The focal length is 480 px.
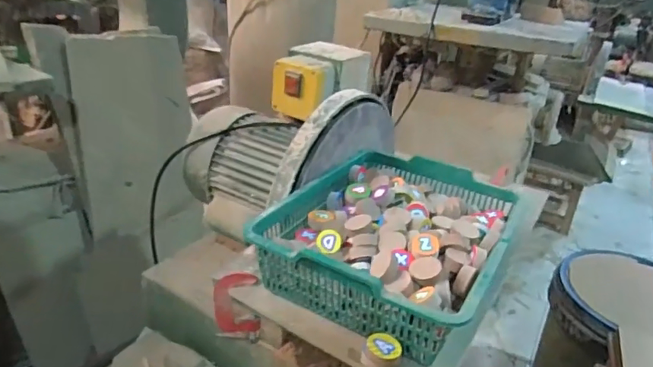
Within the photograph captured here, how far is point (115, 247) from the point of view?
3.879 feet

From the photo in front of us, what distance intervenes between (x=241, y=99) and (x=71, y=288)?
4.195ft

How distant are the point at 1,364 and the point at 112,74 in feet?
2.34

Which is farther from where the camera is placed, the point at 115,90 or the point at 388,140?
the point at 115,90

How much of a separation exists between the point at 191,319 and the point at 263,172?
0.905 ft

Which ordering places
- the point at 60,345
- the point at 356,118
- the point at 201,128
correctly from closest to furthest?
the point at 356,118, the point at 201,128, the point at 60,345

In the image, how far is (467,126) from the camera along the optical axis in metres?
1.31

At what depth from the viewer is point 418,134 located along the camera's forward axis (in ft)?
4.61

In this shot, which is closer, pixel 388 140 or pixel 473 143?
pixel 388 140

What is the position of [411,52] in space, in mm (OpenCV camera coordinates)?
(249, -384, 1409)

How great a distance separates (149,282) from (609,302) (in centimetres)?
94.4

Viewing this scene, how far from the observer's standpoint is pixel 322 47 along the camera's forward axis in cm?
80.8

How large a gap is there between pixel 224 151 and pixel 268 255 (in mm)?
300

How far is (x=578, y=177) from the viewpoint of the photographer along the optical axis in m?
1.81

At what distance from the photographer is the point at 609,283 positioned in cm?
105.3

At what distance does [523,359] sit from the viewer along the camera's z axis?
128.4 centimetres

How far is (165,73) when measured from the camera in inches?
48.88

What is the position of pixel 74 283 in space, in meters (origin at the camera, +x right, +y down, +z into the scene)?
(-0.583, 0.231, 1.118)

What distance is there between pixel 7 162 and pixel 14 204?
0.09 meters

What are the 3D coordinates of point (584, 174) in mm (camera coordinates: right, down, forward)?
(949, -34, 1780)

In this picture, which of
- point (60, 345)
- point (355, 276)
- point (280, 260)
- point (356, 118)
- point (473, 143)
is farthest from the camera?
point (473, 143)

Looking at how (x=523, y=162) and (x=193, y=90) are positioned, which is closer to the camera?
(x=523, y=162)

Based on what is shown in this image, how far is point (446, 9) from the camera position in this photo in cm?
130.9
